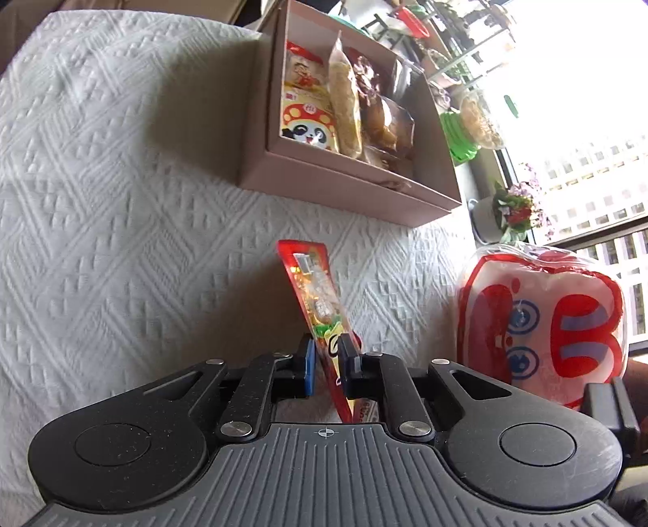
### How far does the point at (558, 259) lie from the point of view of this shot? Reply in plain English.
It's 26.2 centimeters away.

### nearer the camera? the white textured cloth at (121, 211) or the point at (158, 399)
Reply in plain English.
The point at (158, 399), it seems.

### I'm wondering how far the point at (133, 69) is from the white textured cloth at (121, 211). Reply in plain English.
Approximately 13.6 centimeters.

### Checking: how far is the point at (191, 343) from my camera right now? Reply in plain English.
Roughly 17.7 centimeters from the viewpoint.

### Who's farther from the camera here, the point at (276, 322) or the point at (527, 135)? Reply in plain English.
The point at (527, 135) is the more distant one.

